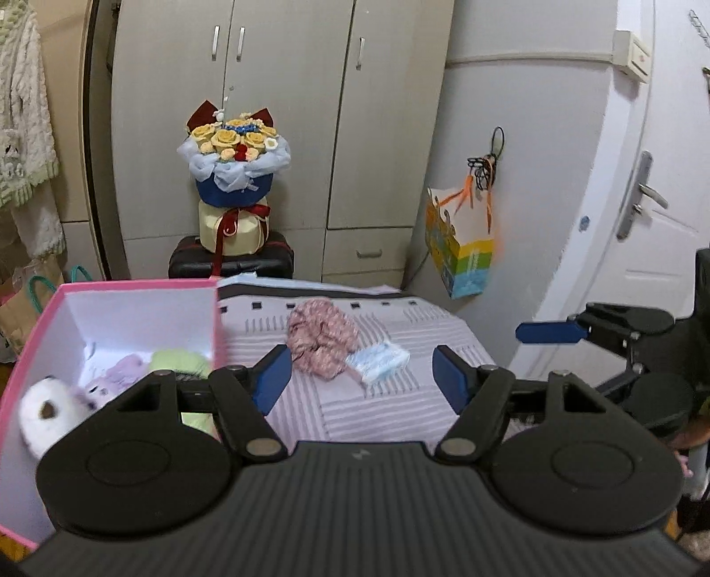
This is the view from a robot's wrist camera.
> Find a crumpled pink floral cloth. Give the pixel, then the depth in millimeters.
(322, 338), 392 mm
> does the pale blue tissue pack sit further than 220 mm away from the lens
Yes
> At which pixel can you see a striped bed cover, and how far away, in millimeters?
(377, 413), 354 mm
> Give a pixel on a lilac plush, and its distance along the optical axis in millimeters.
(120, 369), 274 mm
